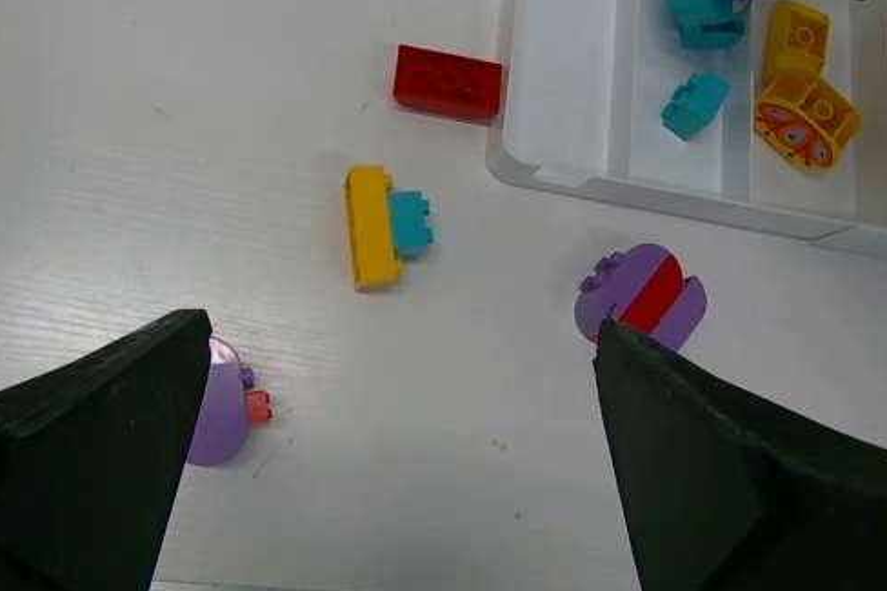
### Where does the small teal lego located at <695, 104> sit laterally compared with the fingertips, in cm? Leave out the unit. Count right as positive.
16.8

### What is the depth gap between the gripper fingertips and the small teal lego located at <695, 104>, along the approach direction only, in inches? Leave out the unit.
10.5

